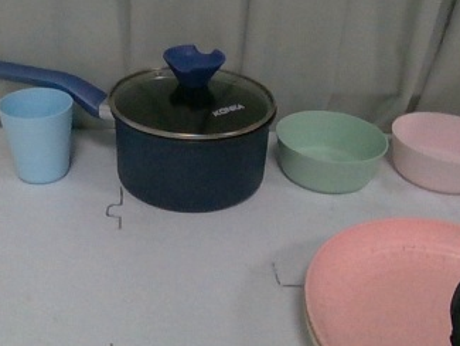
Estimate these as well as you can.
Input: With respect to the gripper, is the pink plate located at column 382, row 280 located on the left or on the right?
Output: right
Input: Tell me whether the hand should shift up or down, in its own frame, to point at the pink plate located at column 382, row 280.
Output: down
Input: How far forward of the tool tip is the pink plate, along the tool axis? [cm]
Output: 28.1 centimeters
